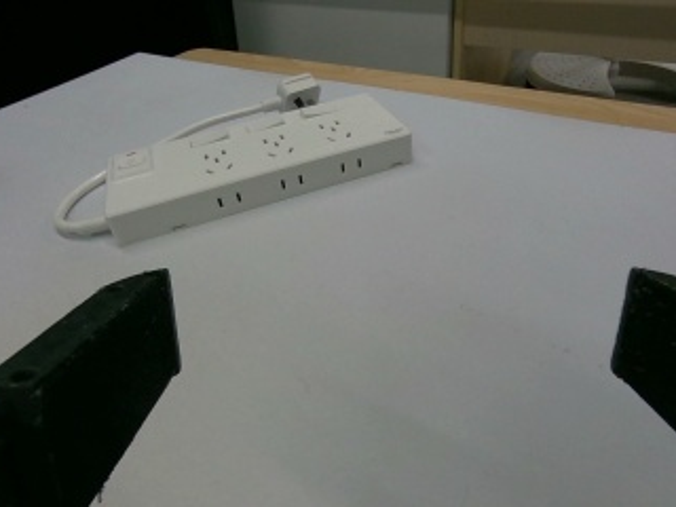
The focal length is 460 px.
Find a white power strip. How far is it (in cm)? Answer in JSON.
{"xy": [182, 182], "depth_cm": 30.3}
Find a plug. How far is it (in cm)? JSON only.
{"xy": [298, 89], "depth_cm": 39.3}
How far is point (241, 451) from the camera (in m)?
0.184
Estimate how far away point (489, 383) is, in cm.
19.6
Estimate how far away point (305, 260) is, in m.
0.270
